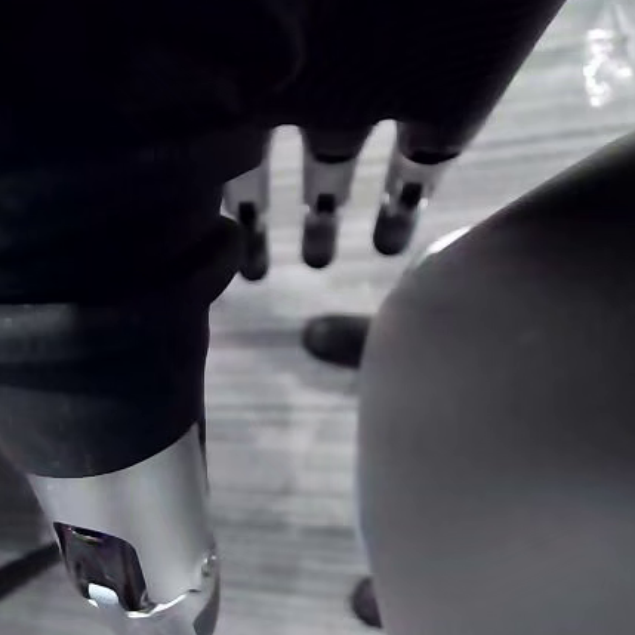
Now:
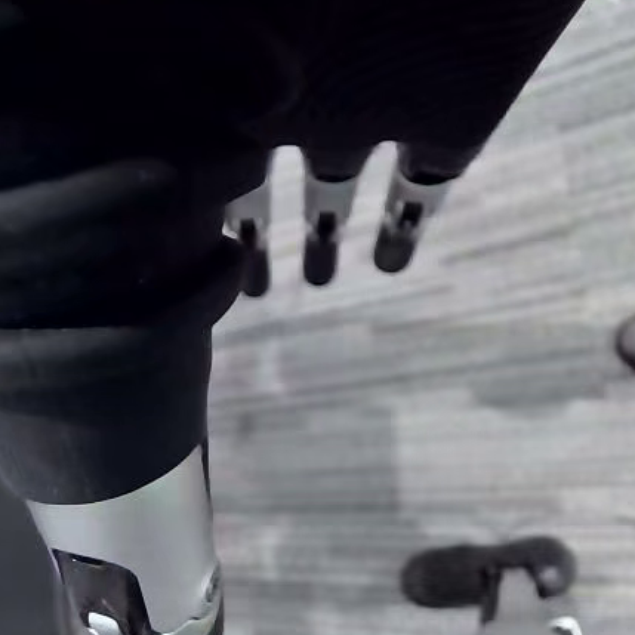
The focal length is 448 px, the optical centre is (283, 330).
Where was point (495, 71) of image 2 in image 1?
on the gripper
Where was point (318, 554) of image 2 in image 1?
[243, 577]
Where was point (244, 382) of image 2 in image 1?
hidden
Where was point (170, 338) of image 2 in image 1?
on the gripper
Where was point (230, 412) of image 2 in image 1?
hidden
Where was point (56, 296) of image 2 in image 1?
on the gripper
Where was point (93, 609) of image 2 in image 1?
on the gripper
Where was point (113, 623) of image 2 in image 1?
on the gripper
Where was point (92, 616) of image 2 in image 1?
on the gripper
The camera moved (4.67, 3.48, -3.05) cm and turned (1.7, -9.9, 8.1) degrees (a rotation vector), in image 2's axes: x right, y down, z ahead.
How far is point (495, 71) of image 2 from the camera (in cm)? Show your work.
Match in image 1: it moves with the camera, so can't triangulate
Depth ~ 7.3 cm
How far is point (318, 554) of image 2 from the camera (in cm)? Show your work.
Match in image 1: (243, 577)
Lens distortion: small
Without the rotation = (243, 577) rotated by (-1.7, 9.9, -8.1) degrees = (357, 594)
Disparity in y = 594 - 554 = 40 px
Pixels from centre = 594 - 330 = 264 px
Depth = (focal length * move down - pixels from centre * move ahead) / disparity = (448 * 3.48 - 264 * (-3.05)) / 40 = (1559.04 - (-805.2)) / 40 = 2364.24 / 40 = 59.1 cm
